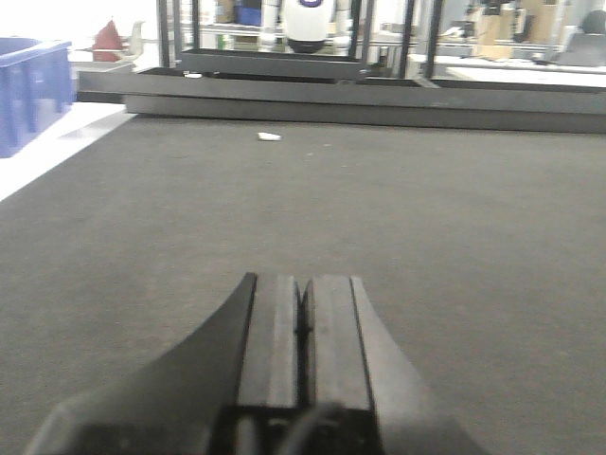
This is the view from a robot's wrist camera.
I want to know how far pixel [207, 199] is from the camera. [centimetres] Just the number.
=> 56.8
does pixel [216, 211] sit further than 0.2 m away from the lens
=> yes
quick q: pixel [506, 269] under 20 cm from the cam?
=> no
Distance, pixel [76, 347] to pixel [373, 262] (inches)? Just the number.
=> 10.1
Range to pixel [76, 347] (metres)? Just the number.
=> 0.313
